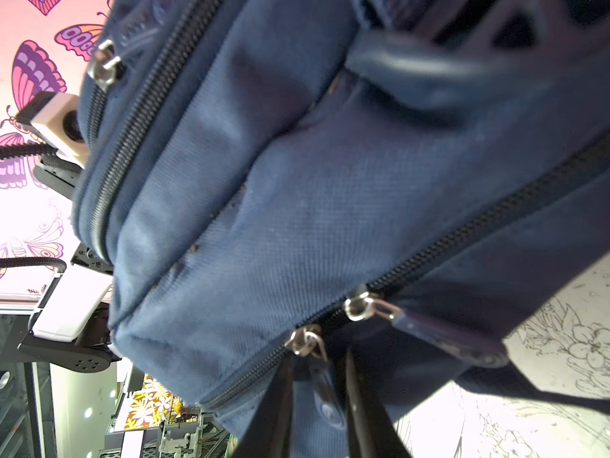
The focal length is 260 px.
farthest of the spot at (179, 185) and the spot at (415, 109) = The spot at (179, 185)
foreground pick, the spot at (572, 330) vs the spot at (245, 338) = The spot at (245, 338)
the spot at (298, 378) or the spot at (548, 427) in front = The spot at (298, 378)
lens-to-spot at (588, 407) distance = 0.14m
